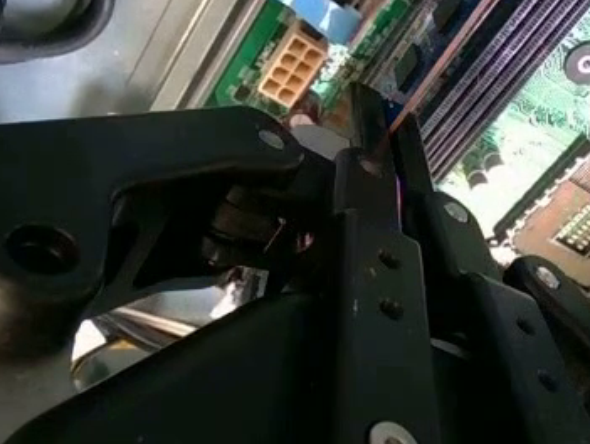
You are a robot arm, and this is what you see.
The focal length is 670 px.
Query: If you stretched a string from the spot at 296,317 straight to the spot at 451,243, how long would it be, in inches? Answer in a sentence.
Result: The actual distance between the spot at 296,317 and the spot at 451,243 is close to 1.5 inches.
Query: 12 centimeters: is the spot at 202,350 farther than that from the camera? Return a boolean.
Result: false
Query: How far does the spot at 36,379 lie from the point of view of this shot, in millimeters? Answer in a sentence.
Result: Measured from the camera, the spot at 36,379 is 73 millimeters away.
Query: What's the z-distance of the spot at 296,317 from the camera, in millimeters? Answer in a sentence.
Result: Relative to the camera, the spot at 296,317 sits at a depth of 87 millimeters.
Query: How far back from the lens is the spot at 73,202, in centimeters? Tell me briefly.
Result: The spot at 73,202 is at a depth of 8.1 centimeters.
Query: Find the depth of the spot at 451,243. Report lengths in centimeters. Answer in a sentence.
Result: The range from the camera to the spot at 451,243 is 11.3 centimeters.
